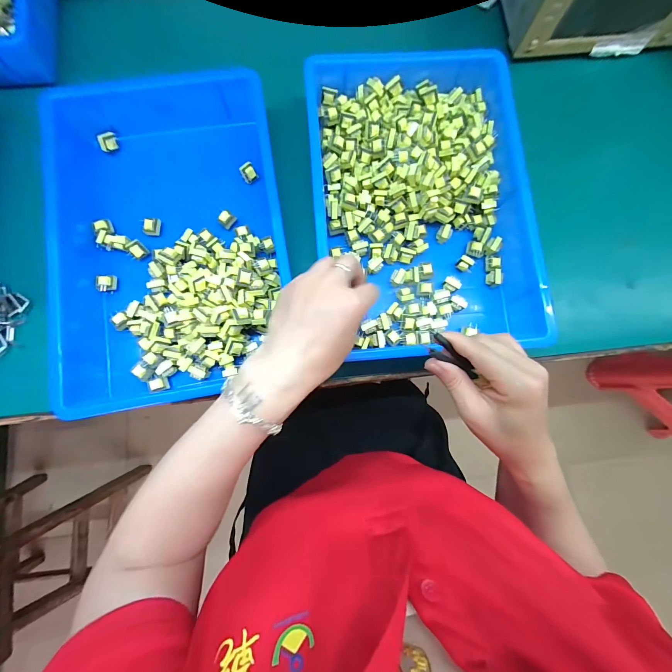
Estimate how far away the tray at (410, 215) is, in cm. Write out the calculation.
Endpoints: (420, 51), (420, 355)
Physical span ≈ 37.3 cm
Apparent span = 355 - 51 = 304 px
Focal length ≈ 300 px
Distance from the camera = focal length · physical span / apparent span = 300 · 37.3 / 304 = 36.8 cm
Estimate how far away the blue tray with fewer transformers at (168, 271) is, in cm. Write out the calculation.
Endpoints: (164, 76), (164, 404)
Physical span ≈ 39.4 cm
Apparent span = 404 - 76 = 328 px
Distance from the camera = focal length · physical span / apparent span = 300 · 39.4 / 328 = 36.0 cm
